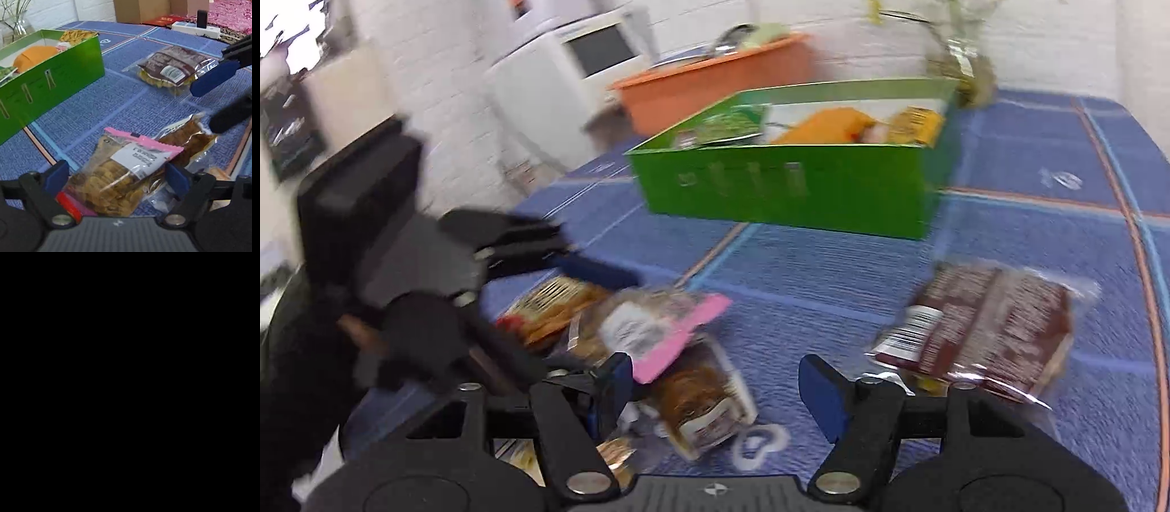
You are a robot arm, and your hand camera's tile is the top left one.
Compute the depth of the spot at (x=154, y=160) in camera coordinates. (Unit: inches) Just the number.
5.3

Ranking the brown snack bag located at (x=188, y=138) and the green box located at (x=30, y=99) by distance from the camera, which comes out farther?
green box

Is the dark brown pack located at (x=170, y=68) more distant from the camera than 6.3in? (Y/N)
Y

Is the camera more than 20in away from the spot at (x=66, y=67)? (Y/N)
N

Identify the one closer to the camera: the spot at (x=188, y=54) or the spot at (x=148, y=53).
spot at (x=188, y=54)

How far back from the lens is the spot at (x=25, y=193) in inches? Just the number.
3.1

